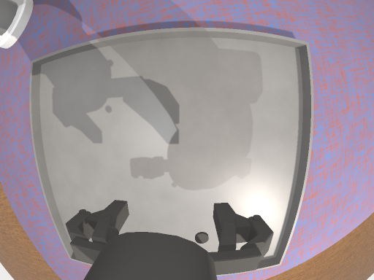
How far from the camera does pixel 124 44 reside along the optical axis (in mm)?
140

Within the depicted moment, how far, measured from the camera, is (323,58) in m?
0.141

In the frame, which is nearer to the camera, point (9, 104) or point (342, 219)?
point (9, 104)

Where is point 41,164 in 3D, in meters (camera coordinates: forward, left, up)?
(0.154, 0.171, -0.030)

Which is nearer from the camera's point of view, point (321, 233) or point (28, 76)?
point (28, 76)

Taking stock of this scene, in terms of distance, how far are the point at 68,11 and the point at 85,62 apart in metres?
0.085

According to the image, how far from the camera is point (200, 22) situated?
139 millimetres

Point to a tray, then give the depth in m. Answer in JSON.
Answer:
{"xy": [176, 130], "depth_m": 0.153}

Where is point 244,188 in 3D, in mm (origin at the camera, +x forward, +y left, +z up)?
(162, -58, -48)

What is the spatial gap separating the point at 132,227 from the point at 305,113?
22.0 centimetres

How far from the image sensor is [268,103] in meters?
0.148

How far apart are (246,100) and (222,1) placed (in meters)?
0.106

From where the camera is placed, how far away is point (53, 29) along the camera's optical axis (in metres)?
0.137

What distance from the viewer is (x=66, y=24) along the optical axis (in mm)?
136

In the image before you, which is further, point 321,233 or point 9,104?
point 321,233

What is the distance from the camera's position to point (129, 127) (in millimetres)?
153

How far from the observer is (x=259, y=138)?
154 millimetres

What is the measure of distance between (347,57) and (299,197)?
19.1 centimetres
